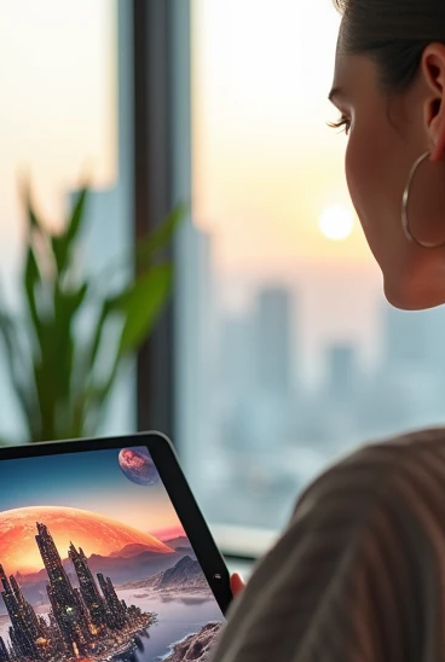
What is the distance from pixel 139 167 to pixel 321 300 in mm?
763

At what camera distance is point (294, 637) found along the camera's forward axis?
0.72m

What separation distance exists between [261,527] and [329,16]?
4.25 feet

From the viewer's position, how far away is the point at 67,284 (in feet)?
12.4

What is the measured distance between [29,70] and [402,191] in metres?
3.44

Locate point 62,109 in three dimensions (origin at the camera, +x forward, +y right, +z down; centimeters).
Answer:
(409, -48, -66)

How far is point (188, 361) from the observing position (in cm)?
379

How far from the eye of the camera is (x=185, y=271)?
3.78 m

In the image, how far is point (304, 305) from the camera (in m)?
3.39

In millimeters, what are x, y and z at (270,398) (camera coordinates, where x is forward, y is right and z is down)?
(3503, 123, 173)

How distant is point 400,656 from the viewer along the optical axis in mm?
717

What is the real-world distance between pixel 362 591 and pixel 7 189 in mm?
3734

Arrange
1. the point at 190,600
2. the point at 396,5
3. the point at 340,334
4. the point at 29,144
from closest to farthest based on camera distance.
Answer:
1. the point at 396,5
2. the point at 190,600
3. the point at 340,334
4. the point at 29,144

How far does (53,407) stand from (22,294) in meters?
0.51

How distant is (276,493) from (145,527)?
89.6 inches

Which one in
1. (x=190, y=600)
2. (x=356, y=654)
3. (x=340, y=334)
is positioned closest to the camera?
(x=356, y=654)

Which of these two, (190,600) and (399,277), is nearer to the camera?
(399,277)

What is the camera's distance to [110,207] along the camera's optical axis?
4.00 meters

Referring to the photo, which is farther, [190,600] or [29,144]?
[29,144]

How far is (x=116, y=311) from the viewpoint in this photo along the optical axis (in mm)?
3593

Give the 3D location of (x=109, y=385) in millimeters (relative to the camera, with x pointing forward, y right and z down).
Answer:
(3662, -304, 148)

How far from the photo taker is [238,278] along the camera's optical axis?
3.57 meters

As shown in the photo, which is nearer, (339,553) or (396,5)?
(339,553)
